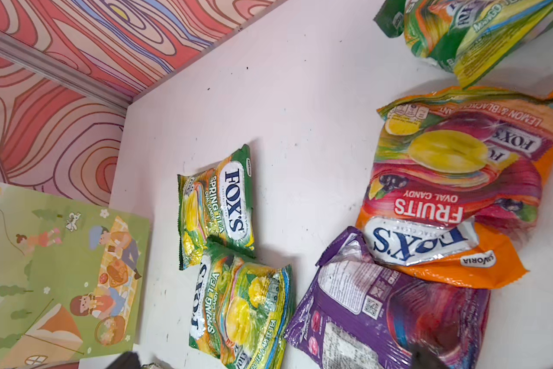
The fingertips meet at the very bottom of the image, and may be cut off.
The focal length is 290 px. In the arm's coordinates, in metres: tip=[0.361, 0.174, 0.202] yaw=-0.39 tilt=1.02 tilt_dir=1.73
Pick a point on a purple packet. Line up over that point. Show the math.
Purple packet: at (369, 311)
Where the gripper would land: (399, 337)
Offset right in the picture: about -0.019 m
Offset up in the picture: about 0.016 m
Picture right, in the arm's axes = (cos(yaw), sin(yaw)) = (cos(-0.39), sin(-0.39)) = (0.925, -0.380)
Picture up, in the arm's axes = (-sin(yaw), cos(yaw)) = (0.380, 0.925)
Move = offset right * picture right + offset up * picture up = -0.019 * (0.925, -0.380) + 0.016 * (0.380, 0.925) = (-0.011, 0.022) m
Goal = tip + move = (0.361, 0.174) + (-0.011, 0.022) = (0.350, 0.196) m
Distance to move = sqrt((-0.011)^2 + 0.022^2) = 0.025 m
Lined up before the move (within 0.02 m)? 0.025 >= 0.02, so no
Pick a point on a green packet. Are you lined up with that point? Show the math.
Green packet: at (213, 193)
Where the gripper would land: (399, 337)
Offset right in the picture: about -0.212 m
Offset up in the picture: about 0.152 m
Picture right, in the arm's axes = (cos(yaw), sin(yaw)) = (cos(-0.39), sin(-0.39)) = (0.925, -0.380)
Picture up, in the arm's axes = (-sin(yaw), cos(yaw)) = (0.380, 0.925)
Move = offset right * picture right + offset up * picture up = -0.212 * (0.925, -0.380) + 0.152 * (0.380, 0.925) = (-0.138, 0.221) m
Goal = tip + move = (0.361, 0.174) + (-0.138, 0.221) = (0.223, 0.395) m
Distance to move = sqrt((-0.138)^2 + 0.221^2) = 0.261 m
Lined up (within 0.02 m)? 0.261 >= 0.02, so no
